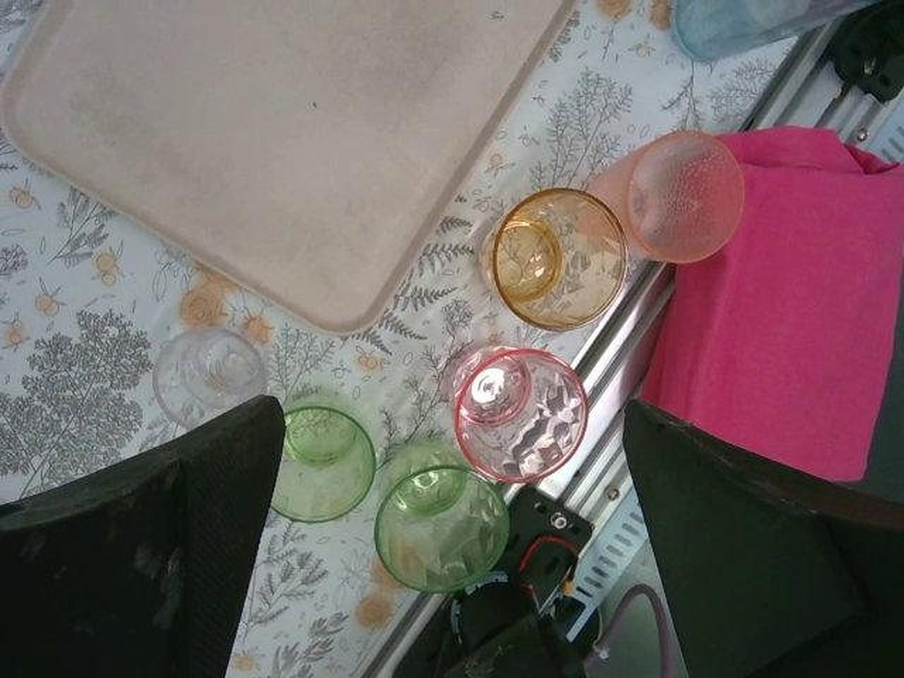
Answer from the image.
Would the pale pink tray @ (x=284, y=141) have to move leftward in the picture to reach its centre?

no

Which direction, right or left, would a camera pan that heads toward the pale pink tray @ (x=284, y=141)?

left

